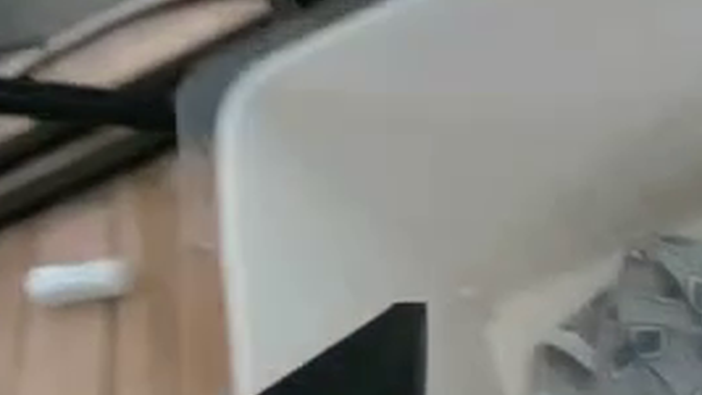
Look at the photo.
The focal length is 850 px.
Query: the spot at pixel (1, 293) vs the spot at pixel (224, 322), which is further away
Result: the spot at pixel (1, 293)
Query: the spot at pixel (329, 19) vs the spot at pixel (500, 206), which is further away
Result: the spot at pixel (329, 19)
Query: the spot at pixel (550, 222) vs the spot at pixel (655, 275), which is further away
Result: the spot at pixel (550, 222)
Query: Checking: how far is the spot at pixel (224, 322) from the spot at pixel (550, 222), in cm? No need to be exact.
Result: 25cm or so.
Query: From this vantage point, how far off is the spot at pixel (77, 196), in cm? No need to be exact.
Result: Around 70cm.
